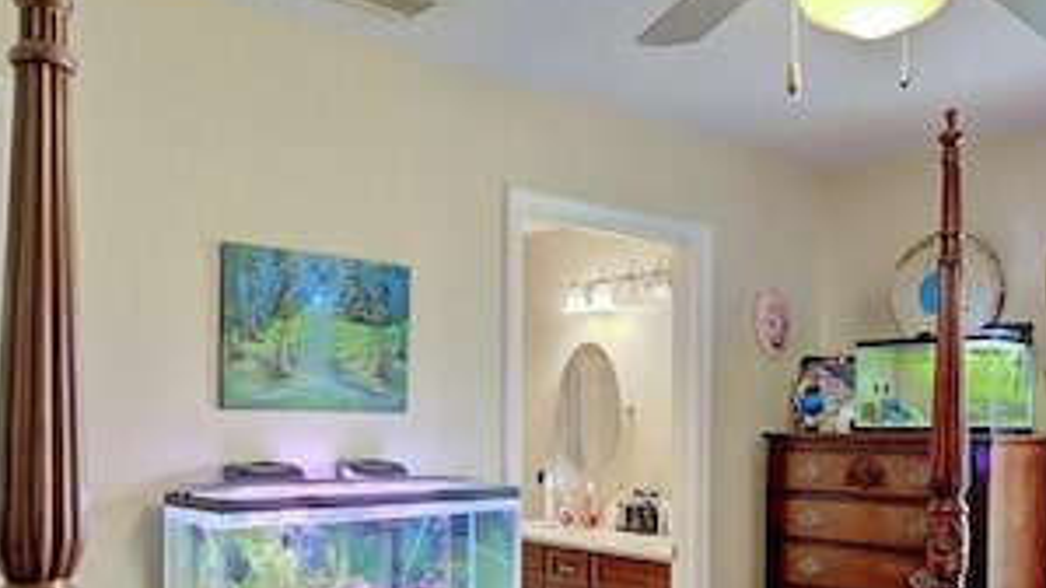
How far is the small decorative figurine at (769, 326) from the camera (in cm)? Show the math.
Edge pixels: (770, 286), (770, 357)
Real span ≈ 27.9 cm
Span in pixels = 357 - 286 = 71 px
Focal length ≈ 1030 px
Depth = focal length × real span / span in pixels = 1030 × 27.9 / 71 = 404.7 cm
